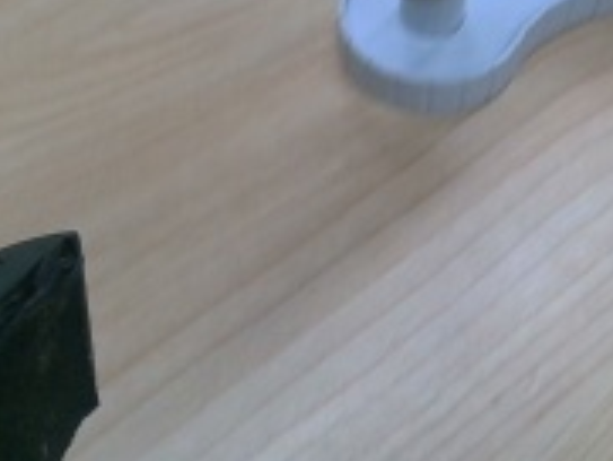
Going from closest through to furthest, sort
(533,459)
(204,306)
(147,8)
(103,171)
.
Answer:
(533,459)
(204,306)
(103,171)
(147,8)

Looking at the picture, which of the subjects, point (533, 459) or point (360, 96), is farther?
point (360, 96)

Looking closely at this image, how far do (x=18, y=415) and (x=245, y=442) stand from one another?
11.4 centimetres

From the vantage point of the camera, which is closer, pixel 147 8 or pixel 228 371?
pixel 228 371

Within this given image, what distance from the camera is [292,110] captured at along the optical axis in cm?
22.6

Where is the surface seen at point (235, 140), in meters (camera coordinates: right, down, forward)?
(-0.021, -0.027, 0.223)

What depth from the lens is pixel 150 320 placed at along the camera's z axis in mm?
199

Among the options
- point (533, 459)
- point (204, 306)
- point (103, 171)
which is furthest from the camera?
point (103, 171)

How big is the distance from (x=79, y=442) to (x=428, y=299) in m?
0.096

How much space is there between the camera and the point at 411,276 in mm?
199

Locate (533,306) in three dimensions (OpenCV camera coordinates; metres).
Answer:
(0.060, 0.020, 0.193)

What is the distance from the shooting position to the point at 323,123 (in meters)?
0.223

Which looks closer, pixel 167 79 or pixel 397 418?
pixel 397 418

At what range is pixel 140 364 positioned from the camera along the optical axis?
194 millimetres

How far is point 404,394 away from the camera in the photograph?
18.6 centimetres

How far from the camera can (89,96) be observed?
9.25 inches

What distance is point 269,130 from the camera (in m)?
0.224

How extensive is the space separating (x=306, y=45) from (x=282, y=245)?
0.235 ft

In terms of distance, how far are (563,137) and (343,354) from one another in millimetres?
93

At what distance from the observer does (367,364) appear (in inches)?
7.47

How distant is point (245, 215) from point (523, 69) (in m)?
0.098

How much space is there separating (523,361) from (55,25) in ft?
0.605

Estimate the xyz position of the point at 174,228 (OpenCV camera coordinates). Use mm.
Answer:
(-37, -1, 211)
